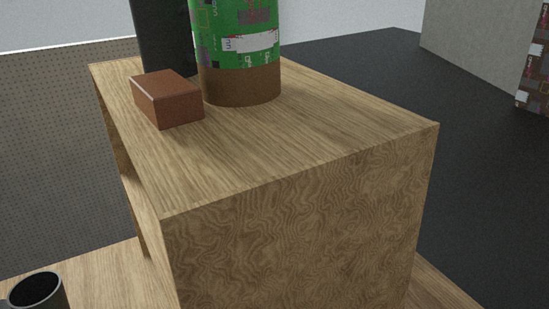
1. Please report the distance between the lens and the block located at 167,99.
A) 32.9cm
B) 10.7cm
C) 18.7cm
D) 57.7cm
A
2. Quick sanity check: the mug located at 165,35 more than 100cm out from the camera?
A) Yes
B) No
B
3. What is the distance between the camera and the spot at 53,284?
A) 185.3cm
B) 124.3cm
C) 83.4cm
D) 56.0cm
D
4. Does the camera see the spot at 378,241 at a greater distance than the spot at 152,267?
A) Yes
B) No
B
